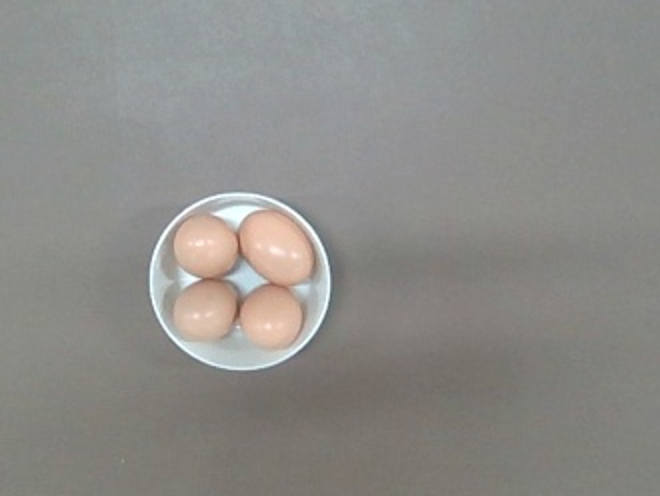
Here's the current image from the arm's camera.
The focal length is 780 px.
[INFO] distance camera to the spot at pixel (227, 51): 53 centimetres
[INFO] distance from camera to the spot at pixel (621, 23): 53 centimetres
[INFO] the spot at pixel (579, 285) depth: 56 centimetres
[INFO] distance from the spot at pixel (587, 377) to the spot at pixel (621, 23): 25 centimetres
